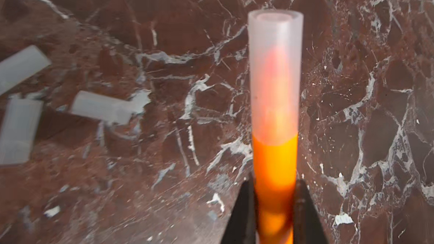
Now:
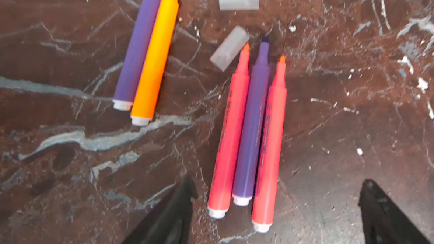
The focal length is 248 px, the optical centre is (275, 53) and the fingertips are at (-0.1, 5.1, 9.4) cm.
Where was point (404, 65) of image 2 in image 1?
[214, 205]
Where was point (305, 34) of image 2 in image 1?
[77, 213]
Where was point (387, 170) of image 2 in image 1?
out of view
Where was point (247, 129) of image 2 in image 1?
out of view
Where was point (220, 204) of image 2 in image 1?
out of view
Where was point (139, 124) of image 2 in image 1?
out of view
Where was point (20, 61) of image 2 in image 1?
out of view
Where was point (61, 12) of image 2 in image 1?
out of view
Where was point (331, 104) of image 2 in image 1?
out of view
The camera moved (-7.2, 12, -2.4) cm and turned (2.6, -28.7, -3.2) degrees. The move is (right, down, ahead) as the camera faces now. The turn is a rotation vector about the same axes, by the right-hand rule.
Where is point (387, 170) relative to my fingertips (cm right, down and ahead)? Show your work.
Same point in image 1: out of view, so can't triangulate
Depth by eye ≈ 20.6 cm
Right of the camera ≈ 9.3 cm
Down from the camera ≈ 9.0 cm
Offset = (right, down, depth) − fingertips = (9.3, 9.0, 20.6) − (-0.1, 5.1, 9.4) = (9.4, 3.9, 11.2) cm
Between the fingers? no
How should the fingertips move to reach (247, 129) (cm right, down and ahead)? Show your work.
Same point in image 1: out of view, so can't triangulate
Depth by eye ≈ 19.4 cm
Right of the camera ≈ -2.2 cm
Down from the camera ≈ 5.5 cm
Offset = (right, down, depth) − fingertips = (-2.2, 5.5, 19.4) − (-0.1, 5.1, 9.4) = (-2.1, 0.4, 10.0) cm
Between the fingers? no
